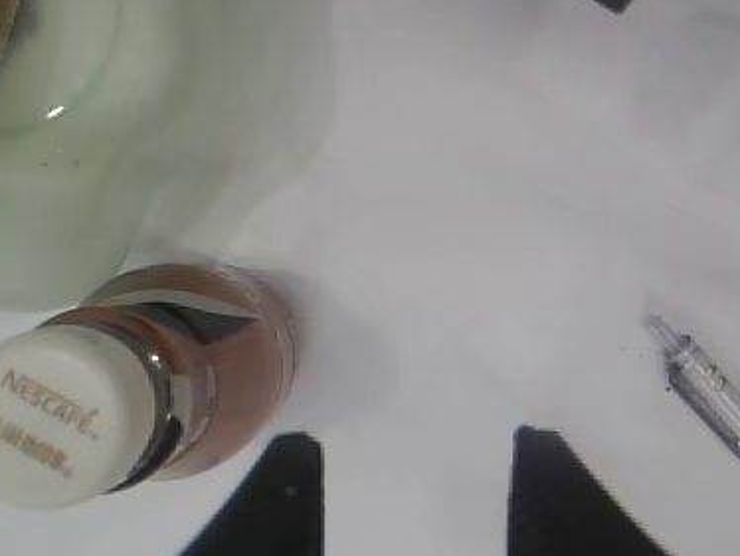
Question: can u tell if the silver pen located at (697, 378) is left or right of gripper
Use a full sentence.
Answer: Relative to my fingers, the silver pen located at (697, 378) is on my right.

Question: Say whether the arm needs to shift left or right to align with the plate located at (10, 208). Use a full sentence.
Answer: With respect to the fingers, the plate located at (10, 208) is located on the left.

Question: Would moving the gripper 9 centimetres in its pointing direction leave it still before the silver pen located at (697, 378)? Reply YES or NO.
Answer: YES

Question: After going 46 centimetres forward, am I still short of the plate located at (10, 208)? Reply YES or NO.
Answer: NO

